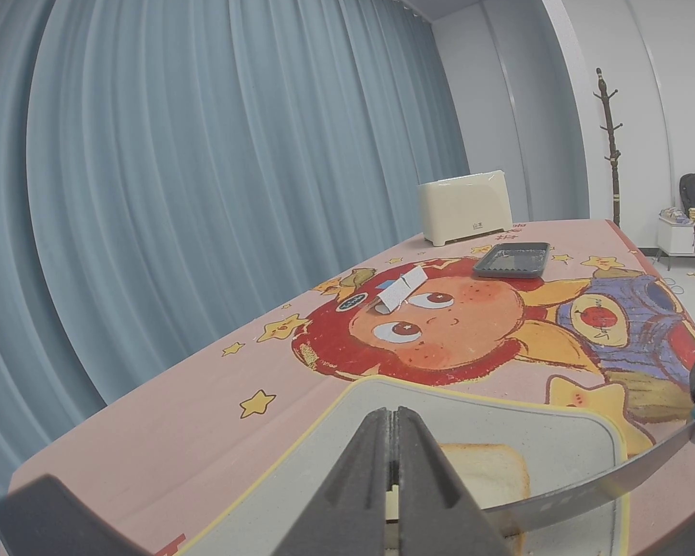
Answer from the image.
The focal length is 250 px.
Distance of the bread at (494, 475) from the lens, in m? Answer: 0.090 m
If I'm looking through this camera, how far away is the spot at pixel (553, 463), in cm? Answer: 8.2 cm
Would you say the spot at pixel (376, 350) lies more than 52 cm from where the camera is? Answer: Nope
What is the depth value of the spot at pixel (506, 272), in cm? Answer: 30.4 cm
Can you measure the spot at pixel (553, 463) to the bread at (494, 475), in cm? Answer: 3.4 cm
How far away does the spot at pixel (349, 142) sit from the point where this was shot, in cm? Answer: 125.9 cm
